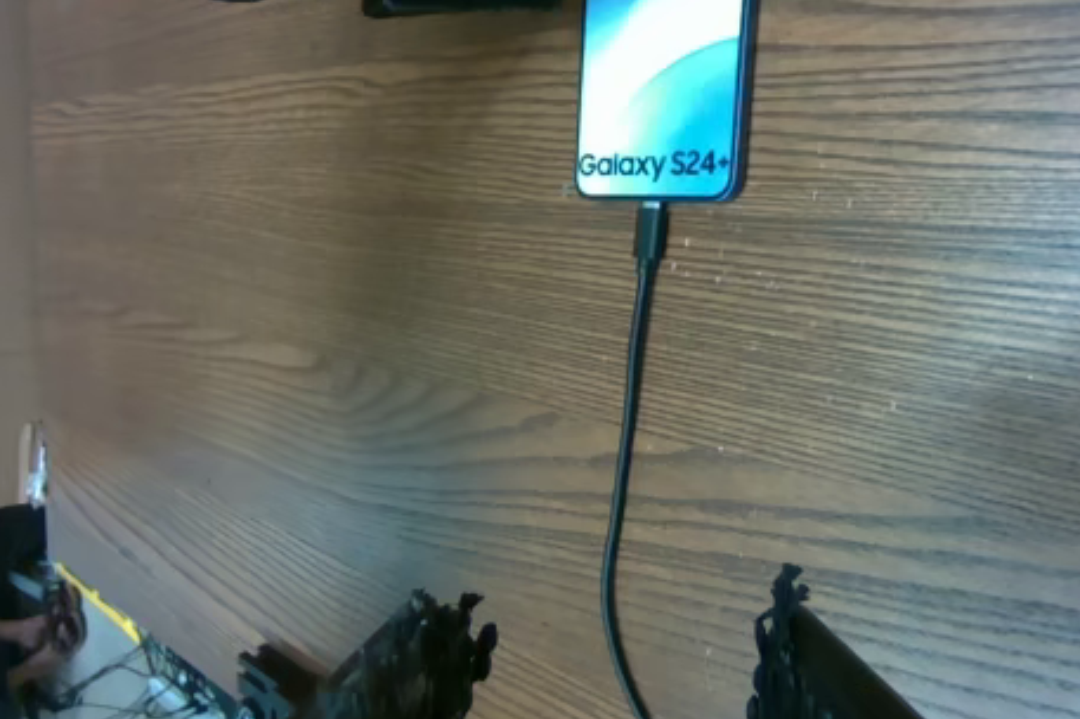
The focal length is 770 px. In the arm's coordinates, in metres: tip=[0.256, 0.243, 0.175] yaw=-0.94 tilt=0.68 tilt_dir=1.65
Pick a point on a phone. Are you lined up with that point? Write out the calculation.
Phone: at (667, 20)
Going straight down, the gripper lands at: (951, 426)
Offset right in the image ≈ -0.105 m
Offset up in the image ≈ 0.143 m
Image right, in the arm's axes = (cos(yaw), sin(yaw)) = (cos(-0.94), sin(-0.94)) = (0.590, -0.808)
Image up, in the arm's axes = (-sin(yaw), cos(yaw)) = (0.808, 0.590)
Move = offset right × image right + offset up × image up = -0.105 × (0.590, -0.808) + 0.143 × (0.808, 0.590) = (0.054, 0.169) m
New position = tip + move = (0.256, 0.243) + (0.054, 0.169) = (0.310, 0.412) m
Distance to move = √(0.054² + 0.169²) = 0.177 m
Lined up (within 0.02 m)? 0.177 ≥ 0.02, so no
